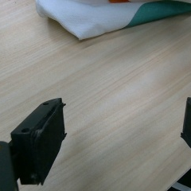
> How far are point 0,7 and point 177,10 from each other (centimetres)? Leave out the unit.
18.4
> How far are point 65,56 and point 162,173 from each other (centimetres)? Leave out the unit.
12.4
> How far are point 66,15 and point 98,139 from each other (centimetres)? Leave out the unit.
10.7
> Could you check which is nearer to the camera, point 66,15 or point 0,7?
point 66,15
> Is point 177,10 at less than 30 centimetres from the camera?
Yes
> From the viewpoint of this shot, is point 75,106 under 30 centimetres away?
Yes
